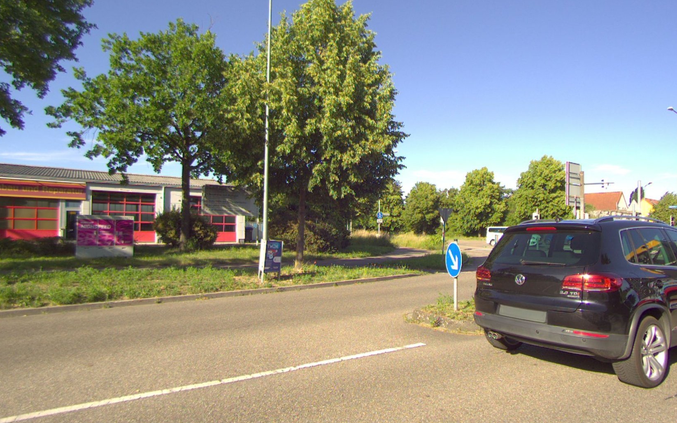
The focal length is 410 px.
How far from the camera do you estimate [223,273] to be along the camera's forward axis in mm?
11399

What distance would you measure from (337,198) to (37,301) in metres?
8.92

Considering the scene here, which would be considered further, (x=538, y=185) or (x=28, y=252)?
(x=538, y=185)

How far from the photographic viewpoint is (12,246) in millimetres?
16306

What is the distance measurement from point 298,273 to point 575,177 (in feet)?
98.0

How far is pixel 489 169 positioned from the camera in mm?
72163

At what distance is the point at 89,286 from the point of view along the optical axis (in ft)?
28.7

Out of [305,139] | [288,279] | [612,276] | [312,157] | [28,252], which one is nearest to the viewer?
[612,276]

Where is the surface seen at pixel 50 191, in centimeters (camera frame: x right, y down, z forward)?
(-1831, -124, 2586)

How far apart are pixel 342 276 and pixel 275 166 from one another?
417 centimetres

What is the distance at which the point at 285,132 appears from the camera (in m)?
12.0

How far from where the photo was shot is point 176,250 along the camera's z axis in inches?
724

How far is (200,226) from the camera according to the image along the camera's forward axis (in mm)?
19952

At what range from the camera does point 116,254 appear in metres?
16.4

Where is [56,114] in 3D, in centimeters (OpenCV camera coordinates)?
(-1153, -381, 1671)

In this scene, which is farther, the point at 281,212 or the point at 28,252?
the point at 281,212

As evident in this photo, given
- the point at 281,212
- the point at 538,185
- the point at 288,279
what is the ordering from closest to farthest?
the point at 288,279 → the point at 281,212 → the point at 538,185

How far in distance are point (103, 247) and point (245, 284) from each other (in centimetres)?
904

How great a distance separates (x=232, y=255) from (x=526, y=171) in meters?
55.6

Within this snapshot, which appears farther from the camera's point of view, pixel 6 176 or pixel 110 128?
pixel 6 176

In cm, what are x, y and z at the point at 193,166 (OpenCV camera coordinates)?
(-719, -212, 2020)

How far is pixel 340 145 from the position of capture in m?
12.2

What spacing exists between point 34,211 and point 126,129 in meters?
14.5
